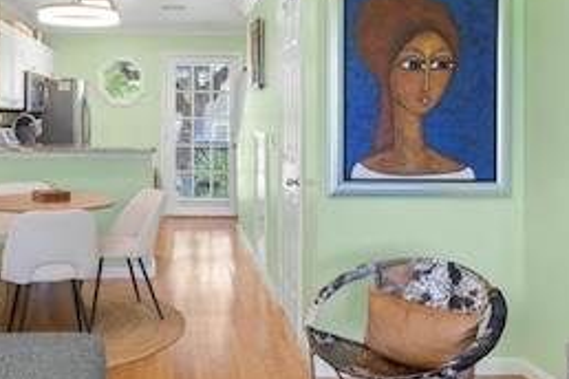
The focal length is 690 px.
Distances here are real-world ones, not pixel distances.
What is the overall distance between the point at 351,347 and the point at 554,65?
1.58m

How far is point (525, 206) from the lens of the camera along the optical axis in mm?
3591

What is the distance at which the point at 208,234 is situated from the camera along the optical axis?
25.2 ft

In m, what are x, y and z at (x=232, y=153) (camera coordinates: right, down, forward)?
(-0.68, -0.49, 8.83)

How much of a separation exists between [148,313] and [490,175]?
2331 millimetres

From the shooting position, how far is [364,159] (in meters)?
3.47

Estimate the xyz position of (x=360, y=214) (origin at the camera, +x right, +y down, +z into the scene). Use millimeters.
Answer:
(370, 115, 3531)

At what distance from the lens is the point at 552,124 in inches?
129

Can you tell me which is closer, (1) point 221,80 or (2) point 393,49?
(2) point 393,49

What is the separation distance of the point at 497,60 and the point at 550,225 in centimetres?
84

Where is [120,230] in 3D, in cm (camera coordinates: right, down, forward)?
(-115, 27, 476)

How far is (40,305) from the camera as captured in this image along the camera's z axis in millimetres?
4667

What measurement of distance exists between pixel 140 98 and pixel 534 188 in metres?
6.13

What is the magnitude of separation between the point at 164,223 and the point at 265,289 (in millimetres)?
3241

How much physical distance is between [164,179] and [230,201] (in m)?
0.90

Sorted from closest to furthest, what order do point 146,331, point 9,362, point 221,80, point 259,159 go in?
point 9,362 < point 146,331 < point 259,159 < point 221,80

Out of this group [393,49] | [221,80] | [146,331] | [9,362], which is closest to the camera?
[9,362]

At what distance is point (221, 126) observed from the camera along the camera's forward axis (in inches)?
350

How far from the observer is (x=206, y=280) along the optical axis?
5.56 metres

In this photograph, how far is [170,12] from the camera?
7203 mm

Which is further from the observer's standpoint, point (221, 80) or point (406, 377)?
point (221, 80)

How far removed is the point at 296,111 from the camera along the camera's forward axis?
4.07 metres

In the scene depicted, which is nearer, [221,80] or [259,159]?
[259,159]
